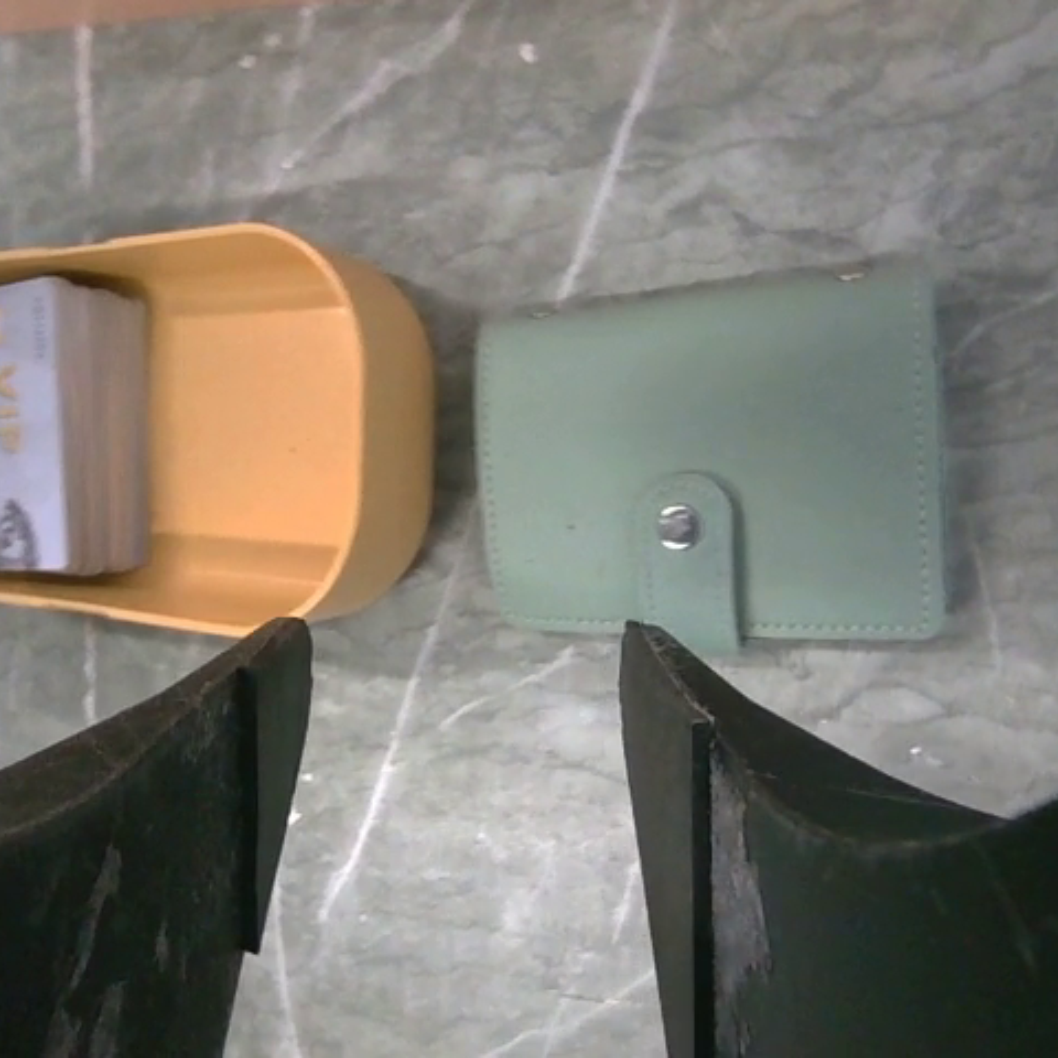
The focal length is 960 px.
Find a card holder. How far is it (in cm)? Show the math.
Position in the image: (713, 417)
Opposite edges: (480, 479), (942, 449)
Span in the image = sqrt((942 - 480)^2 + (479 - 449)^2) = 463 px
Actual span: about 10.4 cm
Distance from the camera = focal length * actual span / span in the image = 960 * 10.4 / 463 = 21.6 cm
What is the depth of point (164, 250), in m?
0.253
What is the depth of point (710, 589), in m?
0.212
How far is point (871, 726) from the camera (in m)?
0.215
